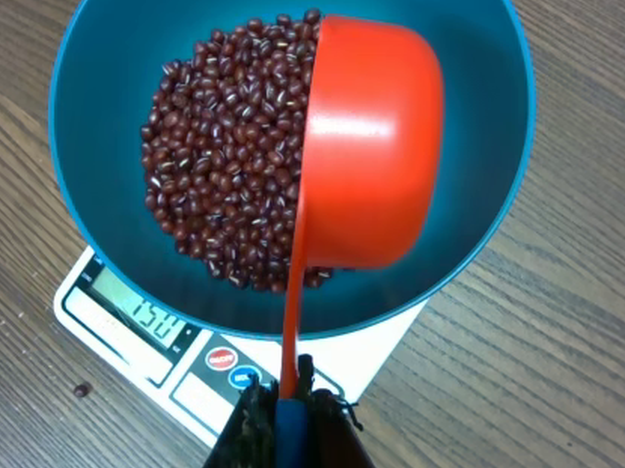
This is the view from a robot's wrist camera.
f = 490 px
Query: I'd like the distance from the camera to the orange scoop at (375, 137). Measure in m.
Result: 0.096 m
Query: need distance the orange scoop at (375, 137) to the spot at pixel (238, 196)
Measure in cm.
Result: 11.8 cm
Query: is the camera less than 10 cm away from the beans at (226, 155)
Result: no
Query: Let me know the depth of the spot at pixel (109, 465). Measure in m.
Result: 0.245 m
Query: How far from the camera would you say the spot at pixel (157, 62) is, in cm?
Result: 21.4 cm
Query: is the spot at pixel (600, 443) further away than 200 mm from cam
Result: yes
